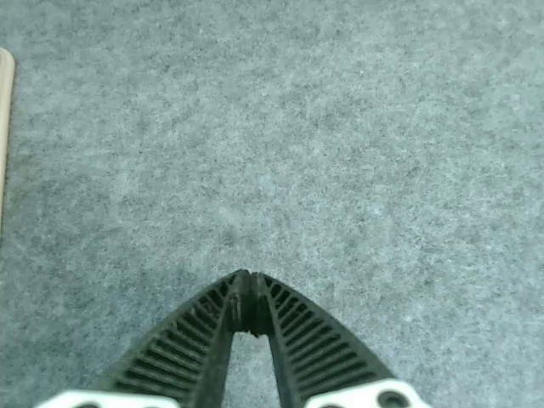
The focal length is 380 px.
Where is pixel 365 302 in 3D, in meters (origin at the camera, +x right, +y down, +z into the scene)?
(0.038, 0.043, 0.167)

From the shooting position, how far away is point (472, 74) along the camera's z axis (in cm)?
21.1

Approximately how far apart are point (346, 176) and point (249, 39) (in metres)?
0.104

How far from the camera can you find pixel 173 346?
9.1cm

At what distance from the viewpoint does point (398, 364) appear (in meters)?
0.156

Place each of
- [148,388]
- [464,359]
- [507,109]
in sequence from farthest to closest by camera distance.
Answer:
[507,109] > [464,359] > [148,388]

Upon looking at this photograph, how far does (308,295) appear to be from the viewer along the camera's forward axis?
169 millimetres

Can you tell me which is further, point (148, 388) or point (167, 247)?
point (167, 247)

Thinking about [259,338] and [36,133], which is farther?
[36,133]

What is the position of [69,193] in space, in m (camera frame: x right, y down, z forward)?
(-0.103, -0.005, 0.191)

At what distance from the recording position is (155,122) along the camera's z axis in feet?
0.670

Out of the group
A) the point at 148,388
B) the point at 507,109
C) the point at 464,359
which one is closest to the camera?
the point at 148,388

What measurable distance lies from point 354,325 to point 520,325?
0.068 m

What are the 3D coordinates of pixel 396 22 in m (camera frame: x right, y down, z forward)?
(0.070, -0.107, 0.226)

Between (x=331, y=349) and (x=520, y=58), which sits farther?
(x=520, y=58)

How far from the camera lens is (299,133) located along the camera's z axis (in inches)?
7.86

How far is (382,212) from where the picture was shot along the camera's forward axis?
0.182 m

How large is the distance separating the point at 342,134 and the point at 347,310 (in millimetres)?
89

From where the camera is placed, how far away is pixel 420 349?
15.8 cm

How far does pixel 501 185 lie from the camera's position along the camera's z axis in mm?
185

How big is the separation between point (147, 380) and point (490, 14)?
0.258 m

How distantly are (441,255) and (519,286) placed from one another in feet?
0.111

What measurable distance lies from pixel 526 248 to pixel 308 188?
0.332ft
